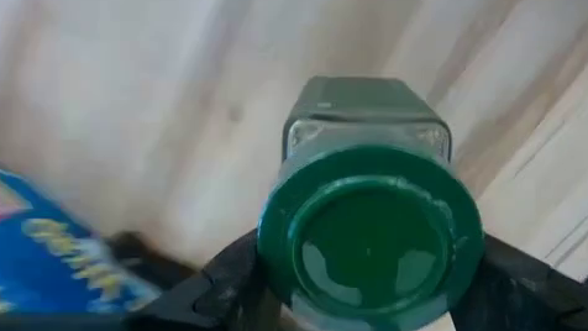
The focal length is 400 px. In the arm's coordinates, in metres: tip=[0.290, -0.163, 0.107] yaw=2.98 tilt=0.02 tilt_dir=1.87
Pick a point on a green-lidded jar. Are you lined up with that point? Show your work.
Green-lidded jar: pixel (371, 246)
Going straight down, the gripper lands at: (357, 237)
Offset right in the picture ~ -0.001 m
Offset up in the picture ~ 0.016 m (measured parallel to the ground, though from here the point appears below the landing spot)
Picture right, in the arm's axes = (cos(yaw), sin(yaw)) = (cos(2.98), sin(2.98)) = (-0.987, 0.161)
Picture up, in the arm's axes = (-sin(yaw), cos(yaw)) = (-0.161, -0.987)
Move = offset right * picture right + offset up * picture up = -0.001 * (-0.987, 0.161) + 0.016 * (-0.161, -0.987) = (-0.002, -0.016) m
New position = tip + move = (0.290, -0.163) + (-0.002, -0.016) = (0.288, -0.179) m
Distance to move = sqrt((-0.002)**2 + (-0.016)**2) = 0.016 m
Lined up (within 0.02 m)? 0.016 < 0.02, so yes
